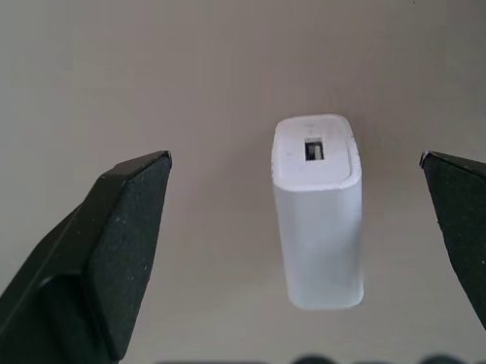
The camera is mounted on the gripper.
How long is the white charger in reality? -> around 5.9 cm
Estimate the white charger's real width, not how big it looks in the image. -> My estimate is 2.3 cm.
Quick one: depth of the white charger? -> 9.9 cm.
